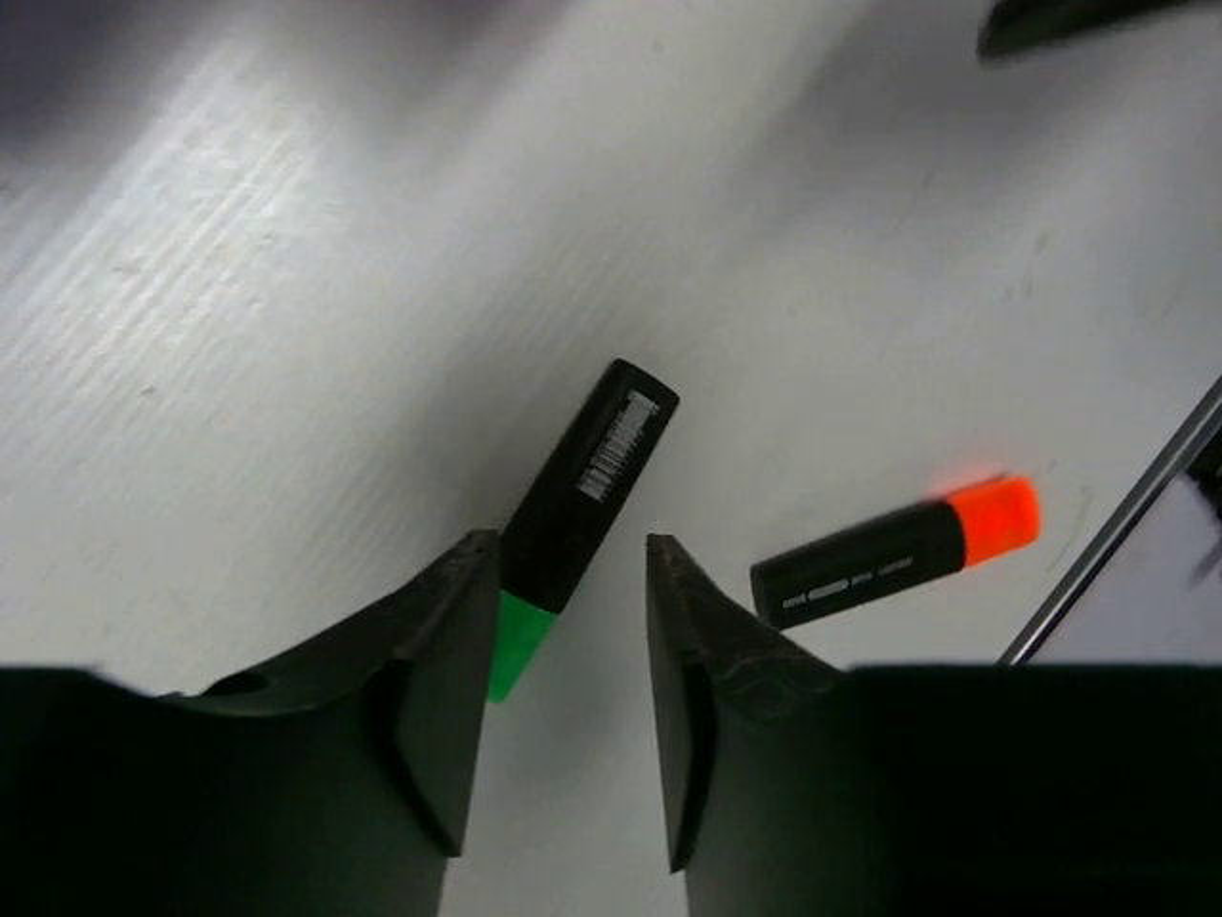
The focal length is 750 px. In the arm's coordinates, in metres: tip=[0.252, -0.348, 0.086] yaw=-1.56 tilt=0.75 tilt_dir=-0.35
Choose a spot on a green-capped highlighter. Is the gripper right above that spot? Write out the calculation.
Green-capped highlighter: pixel (569, 507)
Spot straight below the gripper: (501, 476)
Error right in the image ~ 0.017 m
Error up in the image ~ -0.007 m
Image right, in the arm's axes = (cos(yaw), sin(yaw)) = (cos(-1.56), sin(-1.56)) = (0.011, -1.000)
Image up, in the arm's axes = (-sin(yaw), cos(yaw)) = (1.000, 0.011)
Move = error right * image right + error up * image up = 0.017 * (0.011, -1.000) + (-0.007) * (1.000, 0.011) = (-0.007, -0.017) m
Goal = tip + move = (0.252, -0.348) + (-0.007, -0.017) = (0.245, -0.365) m
Distance to move = sqrt((-0.007)**2 + (-0.017)**2) = 0.018 m
Lined up (within 0.02 m)? 0.018 < 0.02, so yes
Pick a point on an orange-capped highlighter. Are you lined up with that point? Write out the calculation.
Orange-capped highlighter: pixel (923, 543)
Spot straight below the gripper: (501, 476)
Error right in the image ~ 0.139 m
Error up in the image ~ -0.029 m
Image right, in the arm's axes = (cos(yaw), sin(yaw)) = (cos(-1.56), sin(-1.56)) = (0.011, -1.000)
Image up, in the arm's axes = (-sin(yaw), cos(yaw)) = (1.000, 0.011)
Move = error right * image right + error up * image up = 0.139 * (0.011, -1.000) + (-0.029) * (1.000, 0.011) = (-0.027, -0.139) m
Goal = tip + move = (0.252, -0.348) + (-0.027, -0.139) = (0.225, -0.487) m
Distance to move = sqrt((-0.027)**2 + (-0.139)**2) = 0.142 m
Lined up (within 0.02 m)? 0.142 >= 0.02, so no
